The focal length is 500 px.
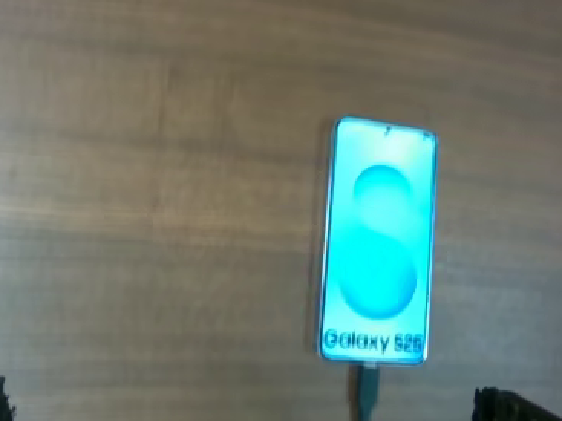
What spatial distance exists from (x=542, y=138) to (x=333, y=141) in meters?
0.163

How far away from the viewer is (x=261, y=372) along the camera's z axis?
11.08 inches

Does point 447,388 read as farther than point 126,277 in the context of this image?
Yes

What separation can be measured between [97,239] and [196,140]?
0.263 ft

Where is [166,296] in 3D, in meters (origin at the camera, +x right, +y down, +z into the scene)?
(-0.064, 0.048, 0.272)

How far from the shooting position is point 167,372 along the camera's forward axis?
26.6 cm

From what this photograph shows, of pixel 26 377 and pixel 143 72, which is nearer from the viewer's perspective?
pixel 26 377

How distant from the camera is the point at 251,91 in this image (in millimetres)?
304

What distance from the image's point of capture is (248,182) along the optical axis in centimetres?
29.6

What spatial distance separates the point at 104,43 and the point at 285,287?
0.573ft

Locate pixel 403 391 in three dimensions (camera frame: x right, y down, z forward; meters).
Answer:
(0.075, 0.112, 0.306)

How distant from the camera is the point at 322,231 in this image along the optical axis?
0.305m

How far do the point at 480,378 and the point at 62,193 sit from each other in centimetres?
28.1

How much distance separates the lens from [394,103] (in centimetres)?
33.2

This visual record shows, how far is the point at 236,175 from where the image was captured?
29.4 centimetres

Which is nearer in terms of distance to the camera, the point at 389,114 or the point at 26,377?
the point at 26,377

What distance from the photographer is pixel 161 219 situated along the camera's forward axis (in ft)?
0.909

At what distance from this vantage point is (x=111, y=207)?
270 mm

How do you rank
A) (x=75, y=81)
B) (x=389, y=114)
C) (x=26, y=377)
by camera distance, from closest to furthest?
(x=26, y=377) → (x=75, y=81) → (x=389, y=114)

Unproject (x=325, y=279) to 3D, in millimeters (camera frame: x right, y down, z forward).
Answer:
(26, 41, 296)

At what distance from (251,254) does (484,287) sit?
0.523 feet

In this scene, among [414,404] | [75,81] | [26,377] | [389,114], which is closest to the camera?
[26,377]

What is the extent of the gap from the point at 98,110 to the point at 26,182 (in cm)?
5.6
